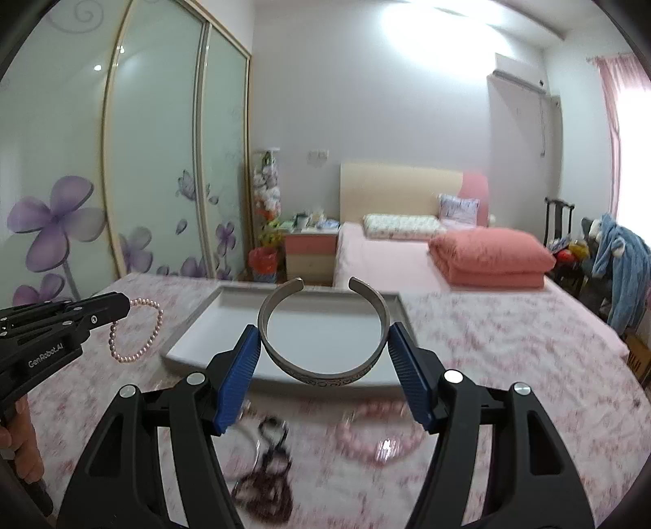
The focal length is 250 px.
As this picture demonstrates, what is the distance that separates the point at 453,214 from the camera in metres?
2.025

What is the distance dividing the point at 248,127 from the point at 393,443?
2556 mm

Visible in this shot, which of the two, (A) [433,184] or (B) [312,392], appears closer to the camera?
(B) [312,392]

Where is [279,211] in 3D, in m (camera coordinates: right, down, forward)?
(-0.432, -0.502, 2.329)

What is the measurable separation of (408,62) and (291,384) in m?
2.697

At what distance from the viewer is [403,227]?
186.5cm

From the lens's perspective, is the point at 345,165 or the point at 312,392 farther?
the point at 345,165

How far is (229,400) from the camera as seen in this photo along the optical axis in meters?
0.072

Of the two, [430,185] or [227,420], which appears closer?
[227,420]

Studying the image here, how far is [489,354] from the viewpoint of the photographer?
0.294 metres

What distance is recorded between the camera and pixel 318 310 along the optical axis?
424 mm

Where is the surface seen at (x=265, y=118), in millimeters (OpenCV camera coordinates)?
(-565, -1388, 2062)

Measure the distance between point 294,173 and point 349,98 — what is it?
90.2 centimetres

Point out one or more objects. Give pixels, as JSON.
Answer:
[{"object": "pink pearl bead bracelet", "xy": [136, 332]}, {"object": "dark bead string", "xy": [269, 484]}, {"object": "pale pink bead bracelet", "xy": [383, 431]}, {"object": "engraved band", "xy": [322, 330]}]

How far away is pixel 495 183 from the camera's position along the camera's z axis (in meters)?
2.051

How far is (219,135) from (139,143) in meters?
0.857

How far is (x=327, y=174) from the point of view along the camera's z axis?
7.272 ft

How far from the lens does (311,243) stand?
2080 mm
